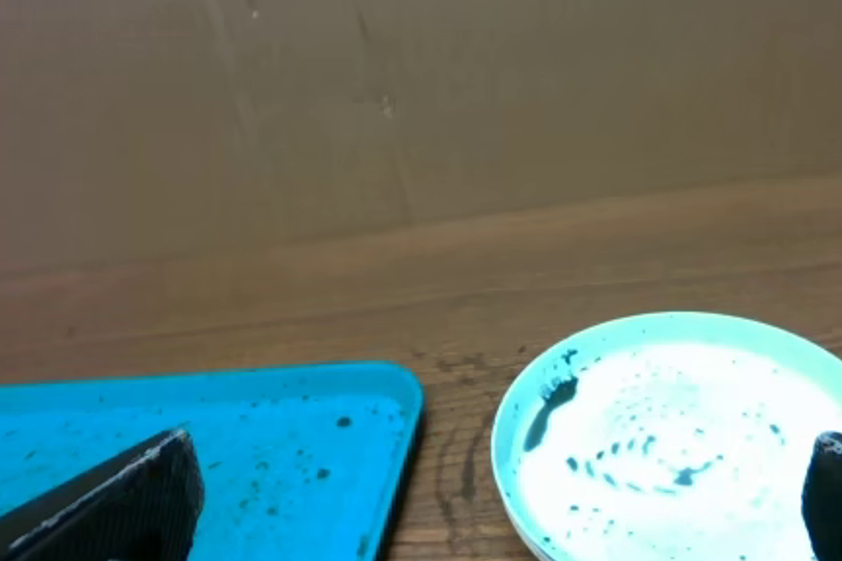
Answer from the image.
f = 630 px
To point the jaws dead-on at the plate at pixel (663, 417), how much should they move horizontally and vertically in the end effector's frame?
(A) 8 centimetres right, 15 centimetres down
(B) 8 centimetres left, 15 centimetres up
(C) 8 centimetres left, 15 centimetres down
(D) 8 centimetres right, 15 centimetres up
A
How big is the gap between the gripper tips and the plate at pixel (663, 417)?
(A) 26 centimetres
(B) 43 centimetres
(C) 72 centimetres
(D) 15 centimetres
A
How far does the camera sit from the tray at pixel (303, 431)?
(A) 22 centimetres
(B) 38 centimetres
B
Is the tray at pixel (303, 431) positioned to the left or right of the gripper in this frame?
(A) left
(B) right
A
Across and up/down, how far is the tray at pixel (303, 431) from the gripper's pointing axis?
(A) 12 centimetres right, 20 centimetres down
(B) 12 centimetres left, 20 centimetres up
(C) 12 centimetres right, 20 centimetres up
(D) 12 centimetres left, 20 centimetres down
D
